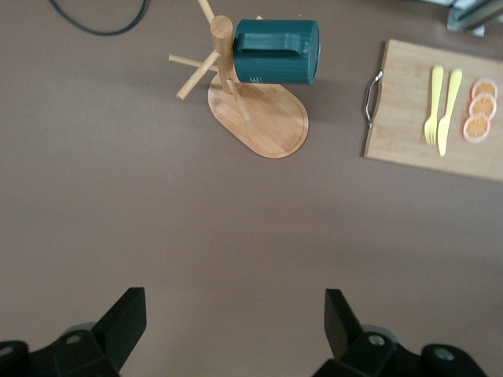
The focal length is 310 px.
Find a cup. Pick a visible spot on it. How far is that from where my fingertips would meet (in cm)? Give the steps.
Where the fingertips would meet: pixel (234, 307), depth: about 16.4 cm
Cup: pixel (280, 51), depth: about 36.2 cm
Ahead = object depth - fingertip depth = 36.2 - 16.4 = 19.8 cm
Right of the fingertips: about 4.2 cm
Down from the fingertips: about -23.0 cm
Distance = sqrt(ahead^2 + right^2 + down^2) = sqrt(19.8^2 + 4.2^2 + (-23.0)^2) = 30.6 cm
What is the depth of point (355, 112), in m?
0.632
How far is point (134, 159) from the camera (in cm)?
61.2
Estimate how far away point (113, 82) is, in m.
0.594
